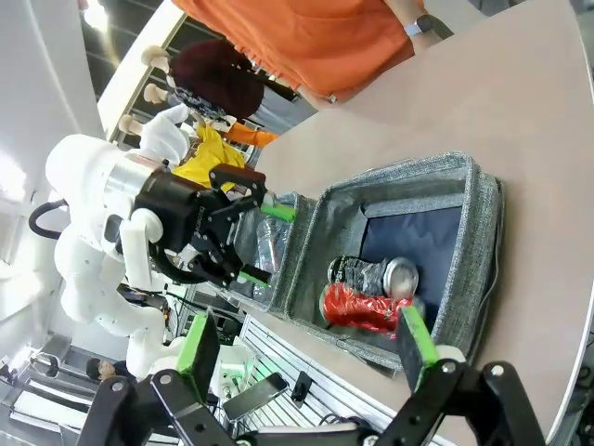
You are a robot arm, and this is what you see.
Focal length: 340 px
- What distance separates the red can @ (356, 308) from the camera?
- Approx. 15.9 in.
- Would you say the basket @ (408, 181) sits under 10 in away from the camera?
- No.
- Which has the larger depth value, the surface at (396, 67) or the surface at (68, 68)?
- The surface at (68, 68).
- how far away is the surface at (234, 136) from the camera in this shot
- Approx. 121.1 in.
